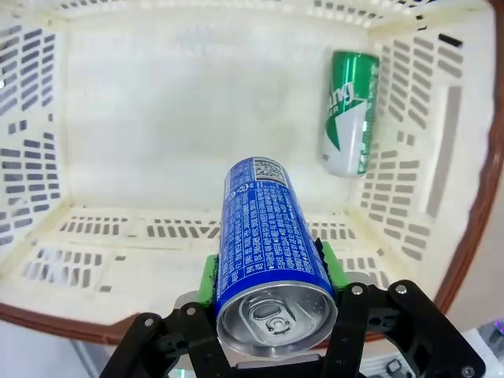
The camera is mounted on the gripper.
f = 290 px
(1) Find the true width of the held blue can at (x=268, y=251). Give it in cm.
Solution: 4.5 centimetres
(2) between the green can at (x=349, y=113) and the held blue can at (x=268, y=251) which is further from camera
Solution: the green can
